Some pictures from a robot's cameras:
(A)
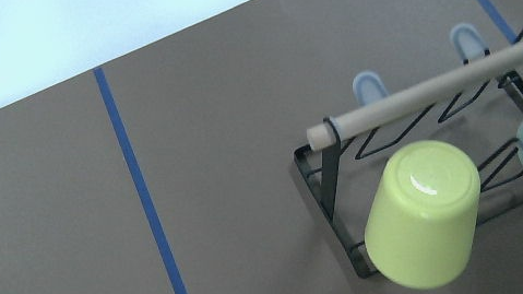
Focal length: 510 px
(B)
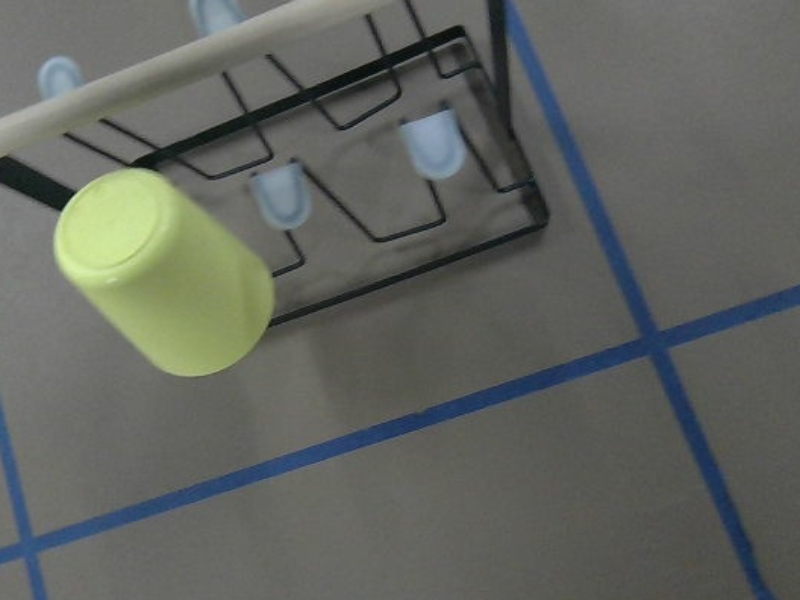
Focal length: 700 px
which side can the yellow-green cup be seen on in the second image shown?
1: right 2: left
2

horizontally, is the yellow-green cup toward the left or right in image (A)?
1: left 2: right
2

